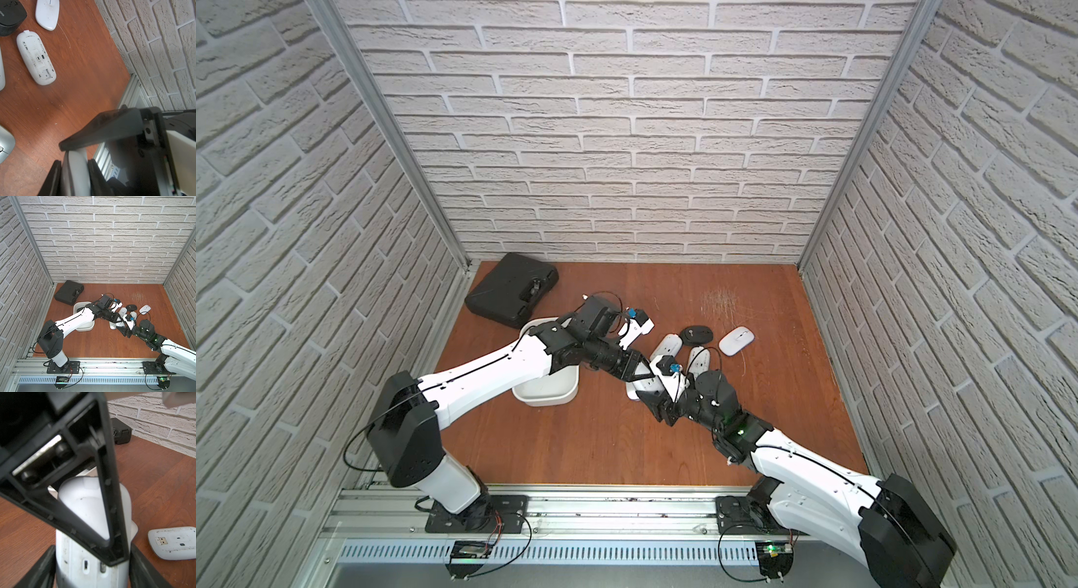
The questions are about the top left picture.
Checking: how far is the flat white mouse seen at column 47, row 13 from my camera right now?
Roughly 26.0cm.
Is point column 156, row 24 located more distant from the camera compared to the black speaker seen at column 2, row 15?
Yes.
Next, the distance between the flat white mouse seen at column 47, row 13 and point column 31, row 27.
Roughly 5.3cm.
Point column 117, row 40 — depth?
Roughly 57.1cm.
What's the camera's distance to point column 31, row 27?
Roughly 24.3cm.
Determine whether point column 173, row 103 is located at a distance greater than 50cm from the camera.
Yes.
